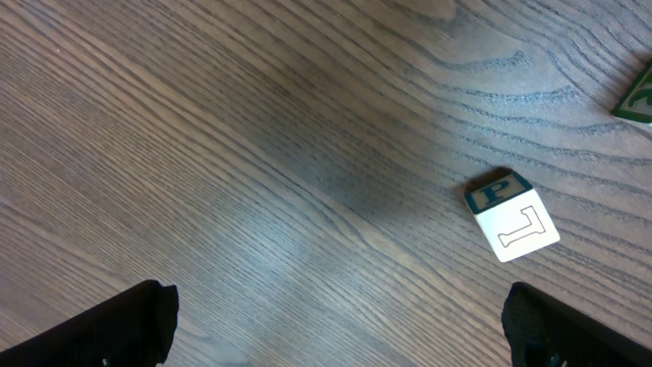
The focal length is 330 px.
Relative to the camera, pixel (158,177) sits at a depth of 22.7 cm.
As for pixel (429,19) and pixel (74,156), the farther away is pixel (74,156).
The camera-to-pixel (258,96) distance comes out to 19.4 cm.
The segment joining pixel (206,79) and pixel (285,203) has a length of 8.9 cm.
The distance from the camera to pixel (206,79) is 19.7 cm.
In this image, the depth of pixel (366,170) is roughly 19.6 cm.
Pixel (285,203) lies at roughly 21.4 cm from the camera.
